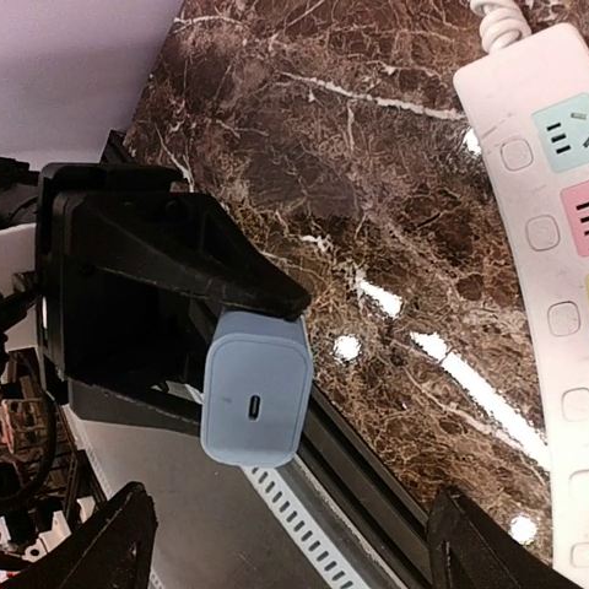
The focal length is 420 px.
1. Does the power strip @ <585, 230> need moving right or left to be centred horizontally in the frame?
left
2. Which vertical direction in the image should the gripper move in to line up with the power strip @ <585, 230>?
up
